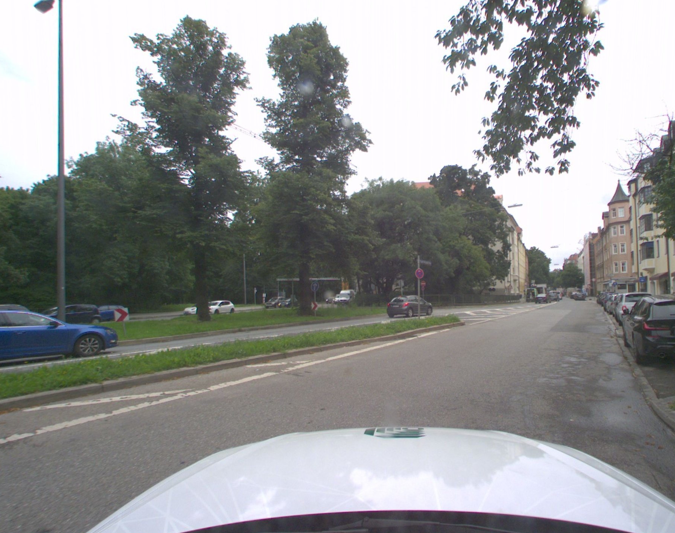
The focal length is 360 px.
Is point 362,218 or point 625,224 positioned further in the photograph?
point 625,224

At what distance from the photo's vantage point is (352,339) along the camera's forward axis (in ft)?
36.1

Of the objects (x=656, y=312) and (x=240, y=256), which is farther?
(x=240, y=256)

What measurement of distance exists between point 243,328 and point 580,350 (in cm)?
1490

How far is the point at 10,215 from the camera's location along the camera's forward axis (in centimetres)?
4200

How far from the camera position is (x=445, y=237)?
4493cm

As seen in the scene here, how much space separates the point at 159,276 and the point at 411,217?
29245 mm

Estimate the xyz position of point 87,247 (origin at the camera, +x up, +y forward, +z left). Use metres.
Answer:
(2.07, 47.85, 28.80)

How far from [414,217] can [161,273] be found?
92.6ft

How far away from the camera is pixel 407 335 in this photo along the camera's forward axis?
12.7m

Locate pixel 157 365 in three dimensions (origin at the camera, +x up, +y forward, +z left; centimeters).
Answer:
(-183, 724, 328)

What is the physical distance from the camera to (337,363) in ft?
26.1

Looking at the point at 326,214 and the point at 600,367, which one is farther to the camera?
the point at 326,214

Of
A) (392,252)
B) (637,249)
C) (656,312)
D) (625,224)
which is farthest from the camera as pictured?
(625,224)

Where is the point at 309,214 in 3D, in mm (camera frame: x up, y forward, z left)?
(2985, 22184, 1485)

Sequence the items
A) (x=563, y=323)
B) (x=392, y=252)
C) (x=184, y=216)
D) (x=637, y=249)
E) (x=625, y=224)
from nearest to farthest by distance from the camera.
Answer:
(x=563, y=323)
(x=184, y=216)
(x=392, y=252)
(x=637, y=249)
(x=625, y=224)

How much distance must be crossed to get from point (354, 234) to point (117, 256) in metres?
28.0

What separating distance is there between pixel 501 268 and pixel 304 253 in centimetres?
3922

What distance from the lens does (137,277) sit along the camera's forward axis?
153 ft

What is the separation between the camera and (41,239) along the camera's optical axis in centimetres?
4297

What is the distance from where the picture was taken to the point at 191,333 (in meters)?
17.1

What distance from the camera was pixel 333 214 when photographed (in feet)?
80.2

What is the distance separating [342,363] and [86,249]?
151 feet
